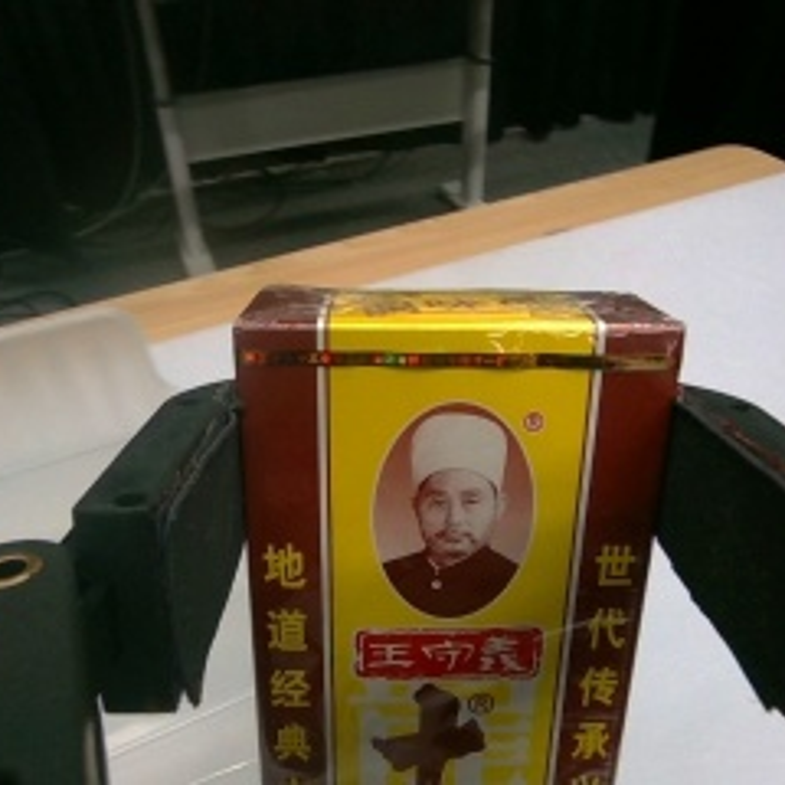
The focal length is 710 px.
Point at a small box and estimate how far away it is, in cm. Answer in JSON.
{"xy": [456, 413], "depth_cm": 9.0}
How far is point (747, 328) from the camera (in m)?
0.392
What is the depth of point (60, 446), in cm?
27.8
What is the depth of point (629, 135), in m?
2.144
